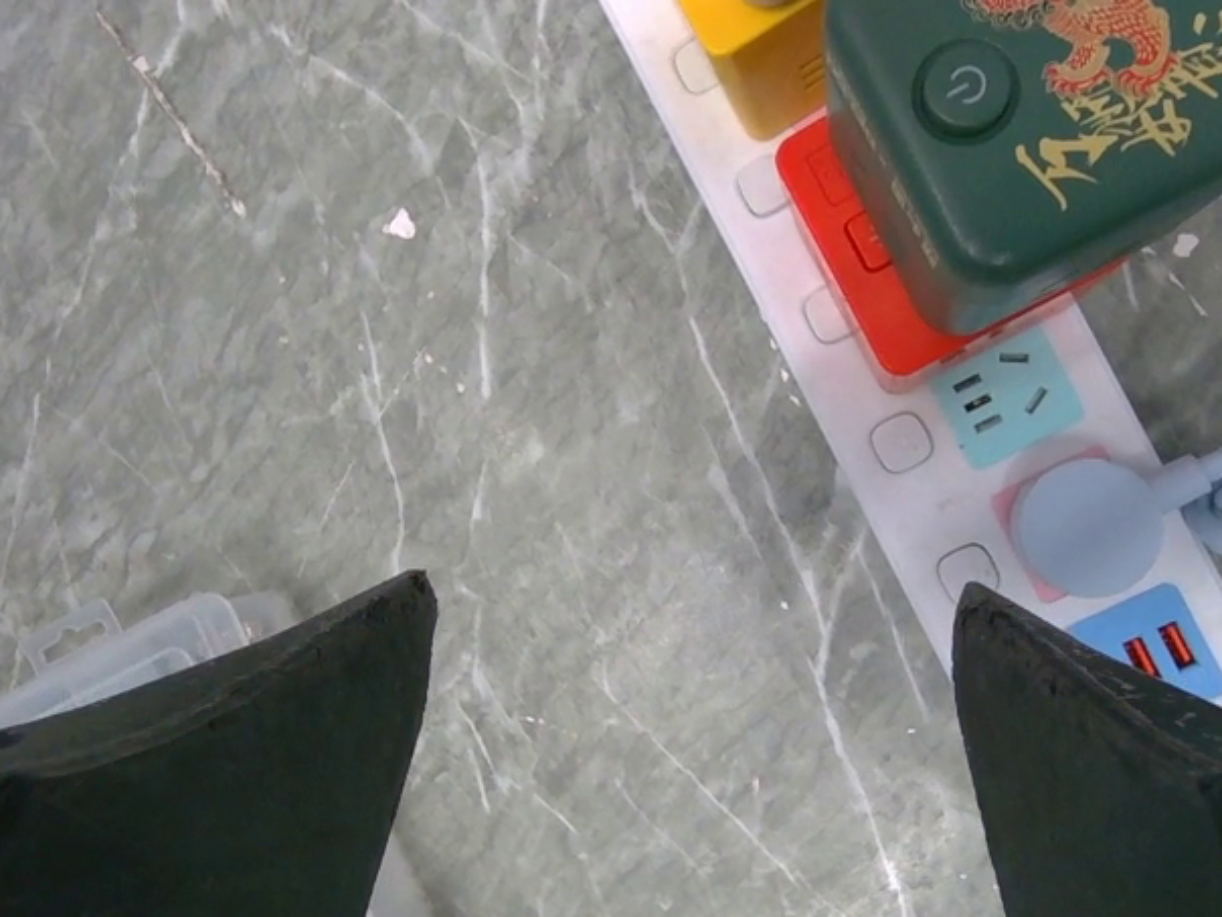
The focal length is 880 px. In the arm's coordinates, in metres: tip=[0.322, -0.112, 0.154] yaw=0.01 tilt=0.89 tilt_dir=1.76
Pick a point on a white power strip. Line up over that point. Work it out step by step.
White power strip: at (905, 440)
Spot straight below the gripper: (800, 540)
Gap right in the picture ≈ 0.034 m
Gap up in the picture ≈ 0.032 m
Picture right, in the arm's axes = (cos(yaw), sin(yaw)) = (cos(0.01), sin(0.01)) = (1.000, 0.010)
Picture up, in the arm's axes = (-sin(yaw), cos(yaw)) = (-0.010, 1.000)
Move = gap right × picture right + gap up × picture up = 0.034 × (1.000, 0.010) + 0.032 × (-0.010, 1.000) = (0.034, 0.032) m
Target = tip + move = (0.322, -0.112) + (0.034, 0.032) = (0.356, -0.080) m
Length of the move = √(0.034² + 0.032²) = 0.047 m
Lined up to begin with (within 0.02 m)? 0.047 ≥ 0.02, so no
